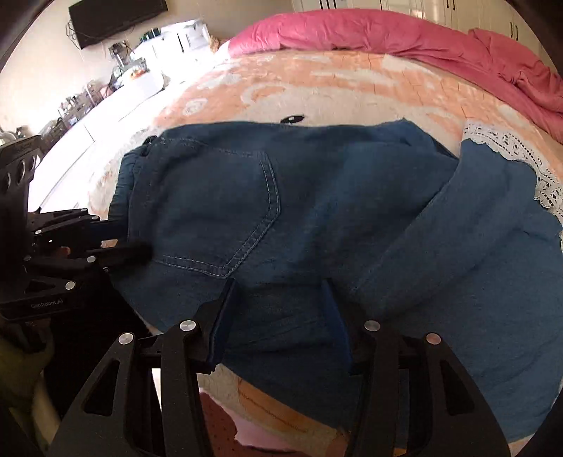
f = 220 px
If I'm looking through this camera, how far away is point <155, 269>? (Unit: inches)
4.9 in
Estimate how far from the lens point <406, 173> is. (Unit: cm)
11.3 cm
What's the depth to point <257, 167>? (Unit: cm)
14.3 cm
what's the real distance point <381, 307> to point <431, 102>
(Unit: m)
0.323 m
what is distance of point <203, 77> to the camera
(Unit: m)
0.506 m
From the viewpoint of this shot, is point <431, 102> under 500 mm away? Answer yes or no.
yes
